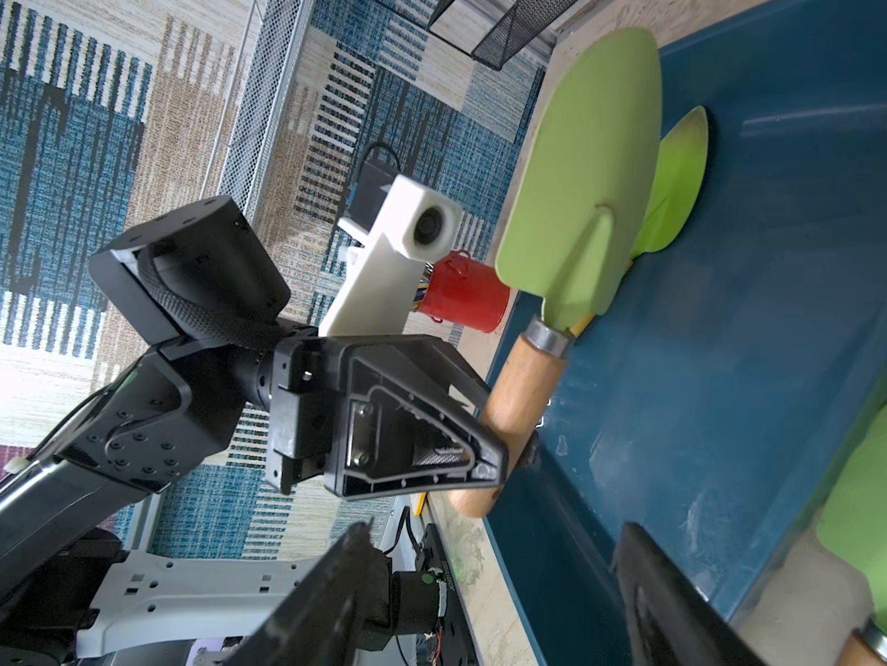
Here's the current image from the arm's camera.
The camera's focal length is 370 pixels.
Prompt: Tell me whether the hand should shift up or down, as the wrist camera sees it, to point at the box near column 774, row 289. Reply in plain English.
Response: For the jaws to point directly at the box near column 774, row 289, the camera frame direction is up.

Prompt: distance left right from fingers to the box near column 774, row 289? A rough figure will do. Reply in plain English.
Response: The lateral move that lines the hand up with the box near column 774, row 289 is 16 cm right.

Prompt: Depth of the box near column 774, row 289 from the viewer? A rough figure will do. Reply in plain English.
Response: The box near column 774, row 289 lies at roughly 22 cm from the camera.

